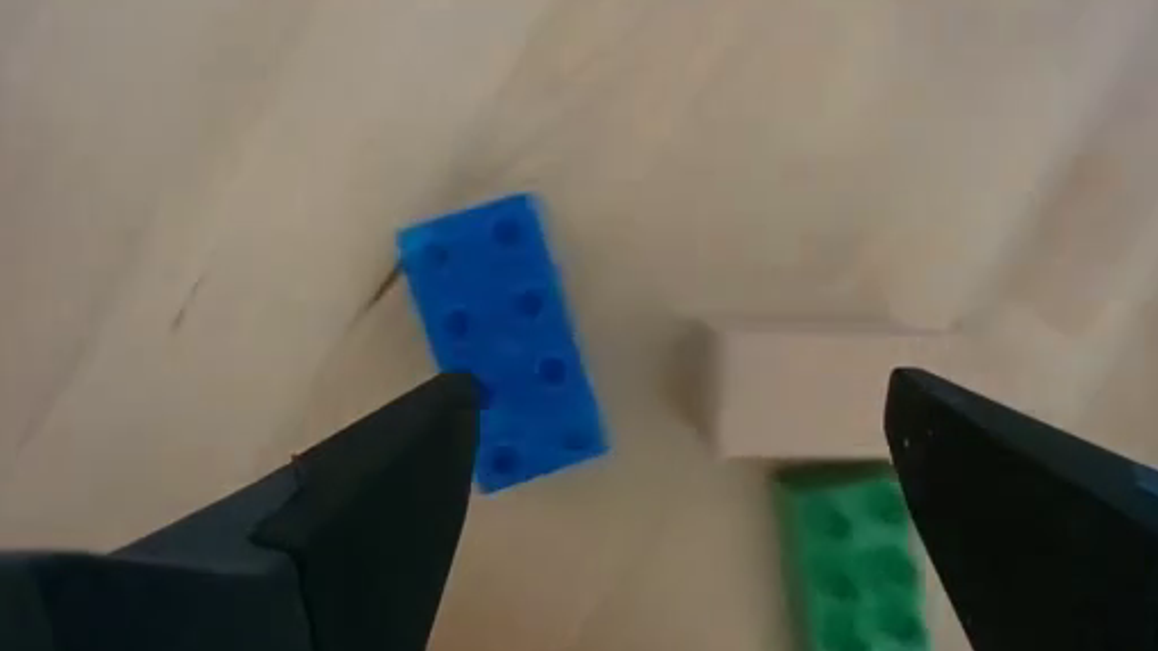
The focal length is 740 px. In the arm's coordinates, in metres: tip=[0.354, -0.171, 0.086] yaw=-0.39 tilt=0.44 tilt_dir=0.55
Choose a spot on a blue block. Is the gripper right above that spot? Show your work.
Blue block: pixel (503, 344)
Going straight down, the gripper lands at: (579, 364)
Error right in the picture ~ -0.017 m
Error up in the picture ~ 0.005 m
Picture right, in the arm's axes = (cos(yaw), sin(yaw)) = (cos(-0.39), sin(-0.39)) = (0.925, -0.380)
Picture up, in the arm's axes = (-sin(yaw), cos(yaw)) = (0.380, 0.925)
Move = error right * picture right + error up * picture up = -0.017 * (0.925, -0.380) + 0.005 * (0.380, 0.925) = (-0.014, 0.011) m
New position = tip + move = (0.354, -0.171) + (-0.014, 0.011) = (0.340, -0.160) m
Distance to move = sqrt((-0.014)**2 + 0.011**2) = 0.018 m
Lined up (within 0.02 m)? 0.018 < 0.02, so yes
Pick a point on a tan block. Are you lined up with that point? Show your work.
Tan block: pixel (815, 392)
Going straight down, the gripper lands at: (579, 364)
Error right in the picture ~ 0.059 m
Error up in the picture ~ -0.008 m
Picture right, in the arm's axes = (cos(yaw), sin(yaw)) = (cos(-0.39), sin(-0.39)) = (0.925, -0.380)
Picture up, in the arm's axes = (-sin(yaw), cos(yaw)) = (0.380, 0.925)
Move = error right * picture right + error up * picture up = 0.059 * (0.925, -0.380) + (-0.008) * (0.380, 0.925) = (0.052, -0.030) m
New position = tip + move = (0.354, -0.171) + (0.052, -0.030) = (0.406, -0.201) m
Distance to move = sqrt(0.052**2 + (-0.030)**2) = 0.060 m
Lined up (within 0.02 m)? 0.060 >= 0.02, so no
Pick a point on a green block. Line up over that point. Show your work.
Green block: pixel (854, 570)
Going straight down, the gripper lands at: (579, 364)
Error right in the picture ~ 0.076 m
Error up in the picture ~ -0.058 m
Picture right, in the arm's axes = (cos(yaw), sin(yaw)) = (cos(-0.39), sin(-0.39)) = (0.925, -0.380)
Picture up, in the arm's axes = (-sin(yaw), cos(yaw)) = (0.380, 0.925)
Move = error right * picture right + error up * picture up = 0.076 * (0.925, -0.380) + (-0.058) * (0.380, 0.925) = (0.048, -0.083) m
New position = tip + move = (0.354, -0.171) + (0.048, -0.083) = (0.402, -0.254) m
Distance to move = sqrt(0.048**2 + (-0.083)**2) = 0.096 m
Lined up before the move (within 0.02 m)? 0.096 >= 0.02, so no
